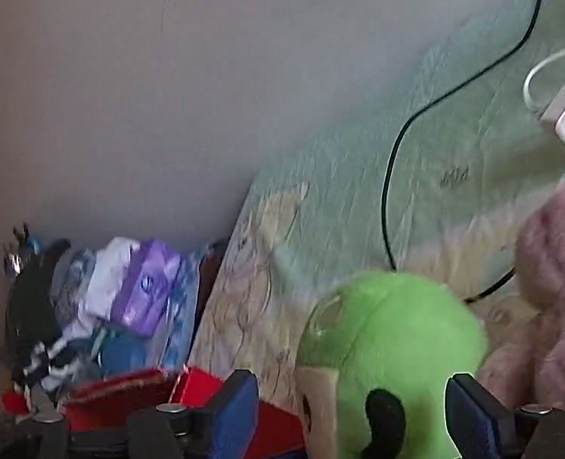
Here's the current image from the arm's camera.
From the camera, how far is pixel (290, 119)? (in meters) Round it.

0.72 meters.

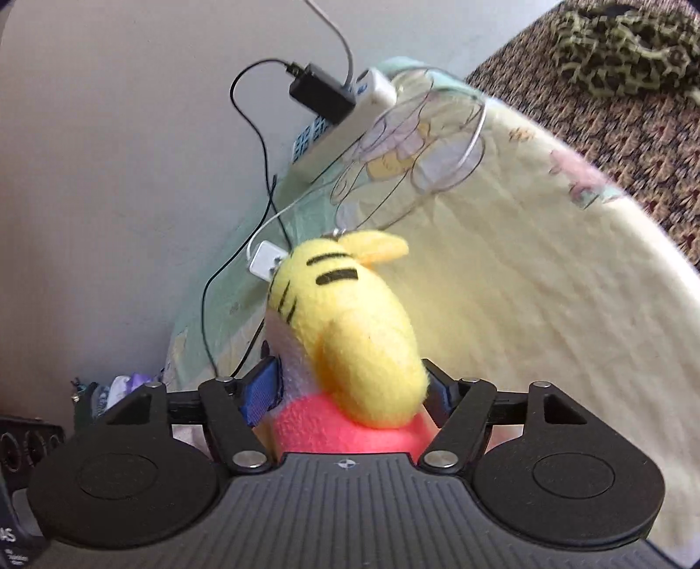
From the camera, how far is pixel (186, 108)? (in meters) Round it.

0.42 meters.

